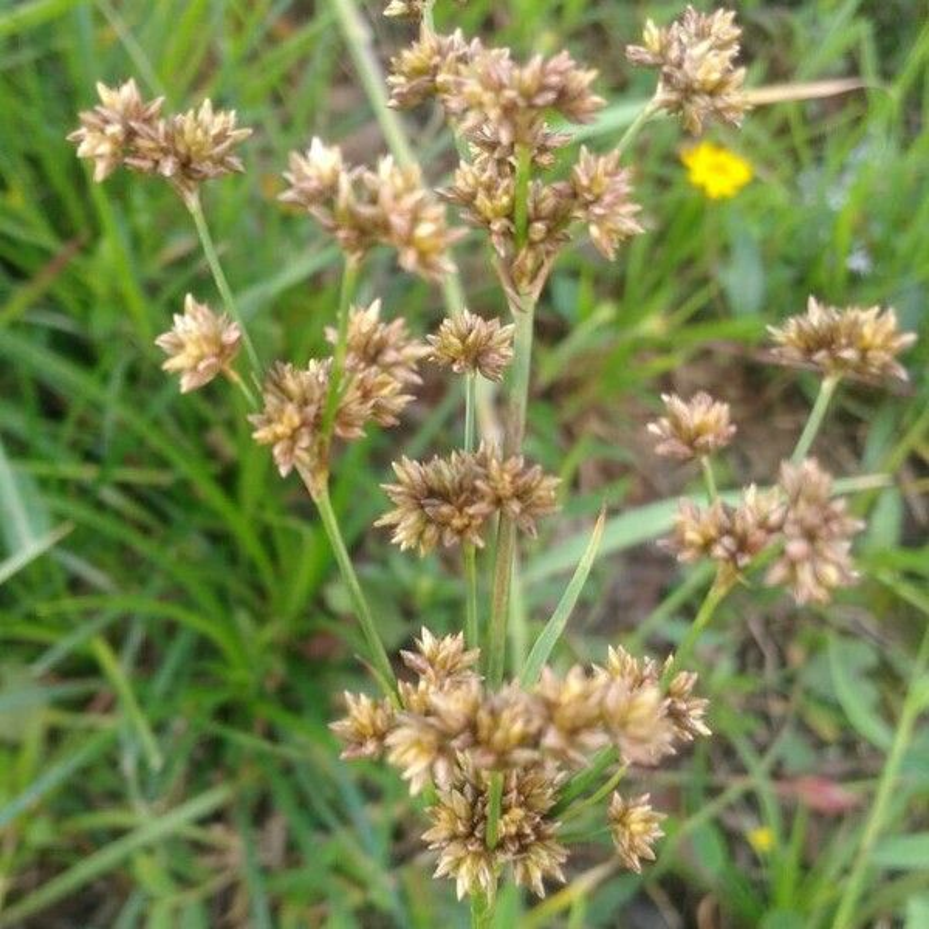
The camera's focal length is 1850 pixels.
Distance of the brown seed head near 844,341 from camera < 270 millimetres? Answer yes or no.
yes

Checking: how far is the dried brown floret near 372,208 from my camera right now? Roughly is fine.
~155 millimetres

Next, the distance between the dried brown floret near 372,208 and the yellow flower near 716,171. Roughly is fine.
~203 millimetres

